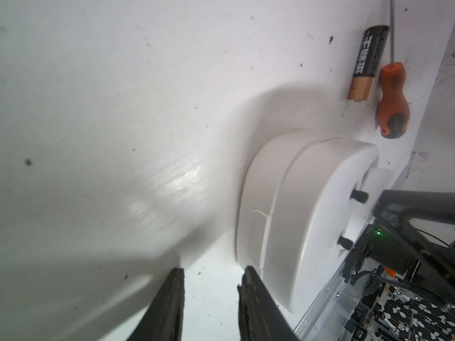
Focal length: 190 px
For the arm to point straight at the black-and-copper battery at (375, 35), its up/down shift in the gripper's own frame is 104 mm up.
For the arm to point straight at the screwdriver, its up/down shift in the gripper's own frame is 44 mm up.
With respect to the fingers, the screwdriver is located on the right.
The lateral shift required before the jaws line up with the black-and-copper battery is 116 mm right.
Along where the gripper points, the separation between its tips and the black-and-copper battery is 102 mm.
